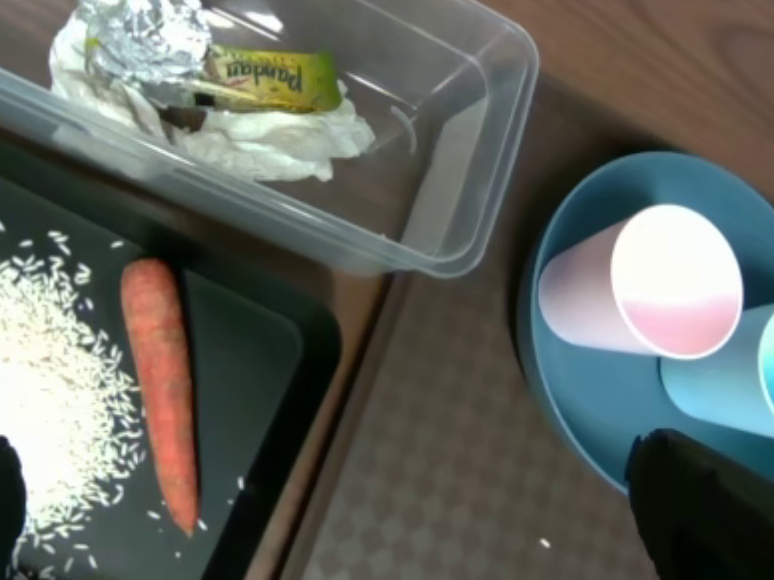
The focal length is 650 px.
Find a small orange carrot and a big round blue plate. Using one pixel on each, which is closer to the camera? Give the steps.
Small orange carrot: at (150, 297), depth ≈ 30.9 cm
Big round blue plate: at (607, 405), depth ≈ 38.6 cm
Compare the depths: 30.9 < 38.6
Closer: small orange carrot
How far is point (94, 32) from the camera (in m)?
0.308
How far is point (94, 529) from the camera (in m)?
0.307
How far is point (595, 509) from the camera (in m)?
0.374
